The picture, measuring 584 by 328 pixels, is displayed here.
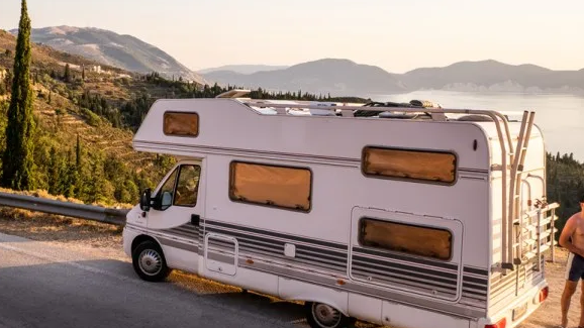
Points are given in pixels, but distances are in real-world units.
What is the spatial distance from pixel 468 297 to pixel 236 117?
3.80m

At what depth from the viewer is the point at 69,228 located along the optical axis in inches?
463

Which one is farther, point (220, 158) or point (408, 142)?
point (220, 158)

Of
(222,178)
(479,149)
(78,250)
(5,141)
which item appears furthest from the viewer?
(5,141)

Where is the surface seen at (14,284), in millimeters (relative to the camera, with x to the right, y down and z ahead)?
(-4504, 1975, 8051)

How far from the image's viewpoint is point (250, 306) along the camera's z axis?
26.9 ft

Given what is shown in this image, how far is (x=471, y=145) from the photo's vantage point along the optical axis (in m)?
6.29

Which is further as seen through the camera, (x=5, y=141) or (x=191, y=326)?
(x=5, y=141)

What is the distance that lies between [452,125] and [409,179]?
80 centimetres

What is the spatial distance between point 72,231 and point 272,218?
6.19m

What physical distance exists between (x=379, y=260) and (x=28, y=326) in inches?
183

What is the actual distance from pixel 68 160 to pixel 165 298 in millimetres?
53343

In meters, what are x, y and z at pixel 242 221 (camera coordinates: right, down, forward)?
(-0.75, 0.85, 7.86)

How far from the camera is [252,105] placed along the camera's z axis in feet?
25.7

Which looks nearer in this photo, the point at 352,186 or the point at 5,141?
the point at 352,186

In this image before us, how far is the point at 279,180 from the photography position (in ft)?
24.6

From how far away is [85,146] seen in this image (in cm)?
6752

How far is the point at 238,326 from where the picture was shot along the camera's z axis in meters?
7.37

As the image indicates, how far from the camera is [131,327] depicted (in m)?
6.96

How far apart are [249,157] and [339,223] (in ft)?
5.35

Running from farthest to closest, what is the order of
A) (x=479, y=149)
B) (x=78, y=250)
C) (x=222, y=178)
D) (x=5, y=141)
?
(x=5, y=141)
(x=78, y=250)
(x=222, y=178)
(x=479, y=149)

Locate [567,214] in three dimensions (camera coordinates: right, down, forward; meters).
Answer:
(27.22, 4.95, 58.78)

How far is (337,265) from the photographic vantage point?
23.5 feet
